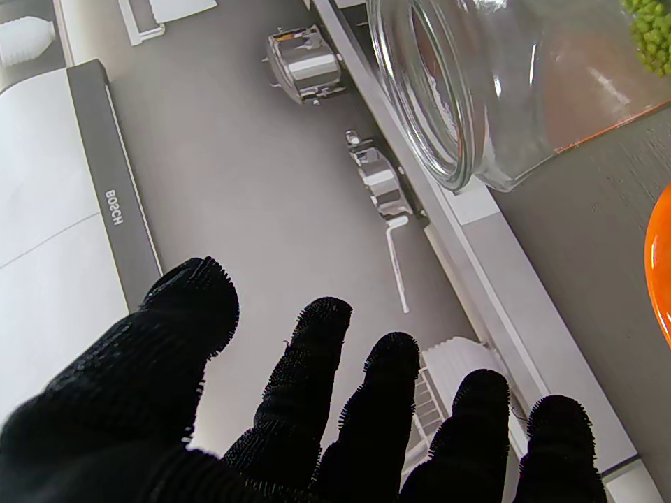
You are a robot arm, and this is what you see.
depth order point (x=251, y=340) vs point (x=5, y=85) - farther: point (x=5, y=85)
depth order point (x=647, y=363) vs point (x=559, y=330) - farther: point (x=559, y=330)
camera-to-point (x=255, y=380) distance (inches): 17
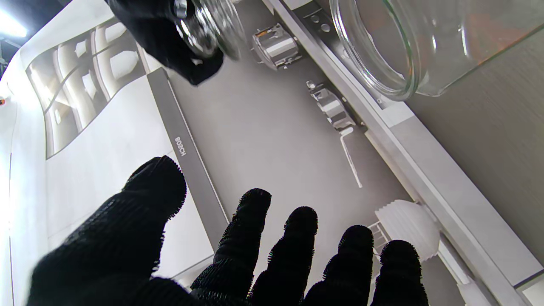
depth order point (x=219, y=105) vs point (x=97, y=96) - farther: point (x=97, y=96)
depth order point (x=320, y=69) vs point (x=454, y=209) - farther: point (x=320, y=69)
camera-to-point (x=306, y=110) distance (inches): 20
